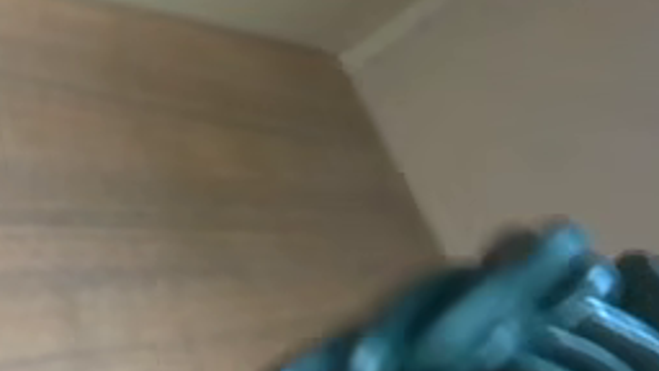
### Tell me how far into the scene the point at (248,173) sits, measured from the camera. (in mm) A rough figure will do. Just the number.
806

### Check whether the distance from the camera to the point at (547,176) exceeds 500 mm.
yes

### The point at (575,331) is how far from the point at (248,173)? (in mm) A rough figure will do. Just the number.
662

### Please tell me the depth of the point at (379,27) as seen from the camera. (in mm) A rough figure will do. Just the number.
1079

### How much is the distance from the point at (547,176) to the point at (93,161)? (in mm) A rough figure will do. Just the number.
542

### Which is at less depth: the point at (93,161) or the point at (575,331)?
point at (575,331)

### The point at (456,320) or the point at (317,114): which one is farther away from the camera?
point at (317,114)

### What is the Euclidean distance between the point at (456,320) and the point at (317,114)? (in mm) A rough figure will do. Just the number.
840

